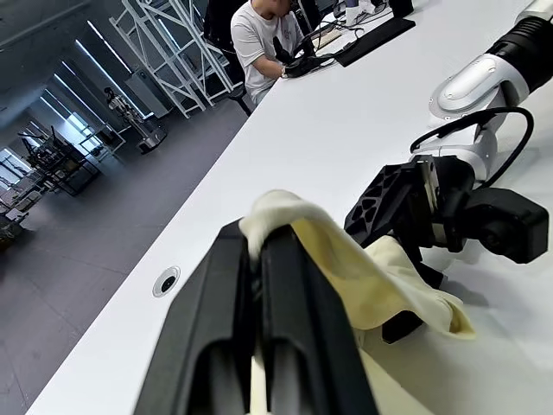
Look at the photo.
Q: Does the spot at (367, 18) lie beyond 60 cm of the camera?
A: yep
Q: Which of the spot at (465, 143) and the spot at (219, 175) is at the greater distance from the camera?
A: the spot at (219, 175)
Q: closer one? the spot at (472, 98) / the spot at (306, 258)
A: the spot at (306, 258)
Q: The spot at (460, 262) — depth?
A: 27.2 cm
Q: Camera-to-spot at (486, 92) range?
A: 25.8 cm
